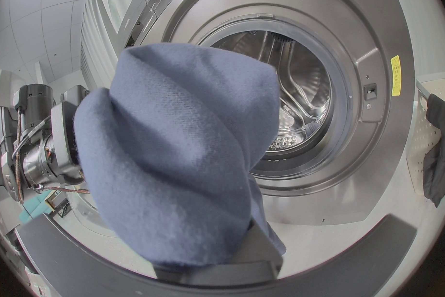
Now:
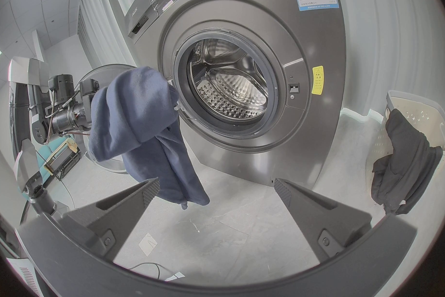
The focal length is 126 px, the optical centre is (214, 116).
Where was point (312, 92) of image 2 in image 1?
[392, 93]
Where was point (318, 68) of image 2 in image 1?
[395, 59]
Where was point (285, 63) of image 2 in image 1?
[358, 57]
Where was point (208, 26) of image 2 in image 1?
[234, 16]
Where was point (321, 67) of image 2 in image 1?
[397, 58]
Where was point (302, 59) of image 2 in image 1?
[377, 49]
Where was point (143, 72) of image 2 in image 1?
moved
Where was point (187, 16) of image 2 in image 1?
[200, 8]
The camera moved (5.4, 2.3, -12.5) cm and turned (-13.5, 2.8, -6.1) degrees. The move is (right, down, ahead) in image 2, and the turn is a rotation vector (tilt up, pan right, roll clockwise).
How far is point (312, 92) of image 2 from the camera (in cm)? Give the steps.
In image 1: (392, 93)
Lens distortion: too large to triangulate
Depth ≈ 20.2 cm
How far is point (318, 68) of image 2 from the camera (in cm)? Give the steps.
In image 1: (395, 59)
Lens distortion: too large to triangulate
Depth ≈ 17.3 cm
